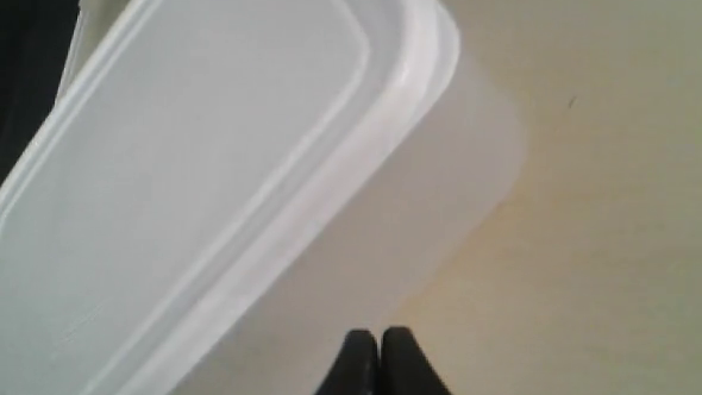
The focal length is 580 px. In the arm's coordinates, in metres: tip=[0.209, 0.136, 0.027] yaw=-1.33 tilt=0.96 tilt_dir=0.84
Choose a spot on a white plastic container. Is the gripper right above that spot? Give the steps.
White plastic container: pixel (279, 140)
Where the gripper would land: (484, 390)
Error right in the image ~ -0.020 m
Error up in the image ~ 0.053 m
Image right, in the arm's axes = (cos(yaw), sin(yaw)) = (cos(-1.33), sin(-1.33)) = (0.238, -0.971)
Image up, in the arm's axes = (-sin(yaw), cos(yaw)) = (0.971, 0.238)
Move = error right * image right + error up * image up = -0.020 * (0.238, -0.971) + 0.053 * (0.971, 0.238) = (0.047, 0.032) m
New position = tip + move = (0.209, 0.136) + (0.047, 0.032) = (0.256, 0.168) m
Length of the move = sqrt(0.047**2 + 0.032**2) = 0.057 m
Lined up (within 0.02 m)? 0.057 >= 0.02, so no
